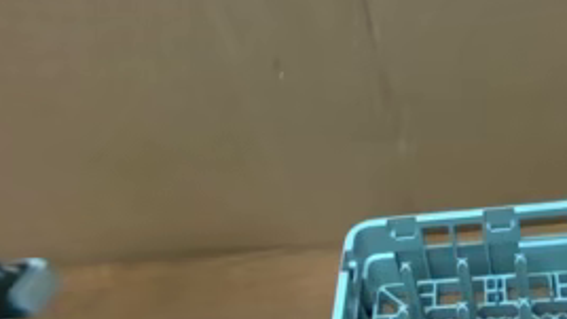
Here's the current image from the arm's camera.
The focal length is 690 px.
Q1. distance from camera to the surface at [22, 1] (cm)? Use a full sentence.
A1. The z-distance from the camera to the surface at [22, 1] is 71.6 cm.

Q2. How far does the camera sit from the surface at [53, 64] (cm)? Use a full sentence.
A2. From the lens, the surface at [53, 64] is about 75.5 cm away.

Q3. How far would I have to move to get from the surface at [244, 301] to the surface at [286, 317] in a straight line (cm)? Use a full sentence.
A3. Measured point to point, the surface at [244, 301] and the surface at [286, 317] are 6.5 cm apart.

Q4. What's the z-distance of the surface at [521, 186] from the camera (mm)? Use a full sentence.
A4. The surface at [521, 186] is at a depth of 723 mm.

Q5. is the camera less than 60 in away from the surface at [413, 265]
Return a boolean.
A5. true

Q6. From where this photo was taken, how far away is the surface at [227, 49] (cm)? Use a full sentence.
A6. In camera coordinates, the surface at [227, 49] has a depth of 69.7 cm.

